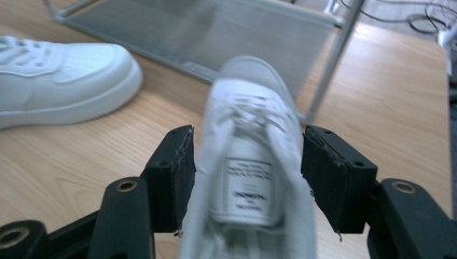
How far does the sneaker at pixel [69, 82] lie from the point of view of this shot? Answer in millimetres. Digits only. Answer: 255
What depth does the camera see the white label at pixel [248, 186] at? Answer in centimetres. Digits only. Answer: 17.0
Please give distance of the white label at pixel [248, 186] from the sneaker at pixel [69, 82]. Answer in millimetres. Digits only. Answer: 226
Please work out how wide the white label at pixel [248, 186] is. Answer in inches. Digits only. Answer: 1.4
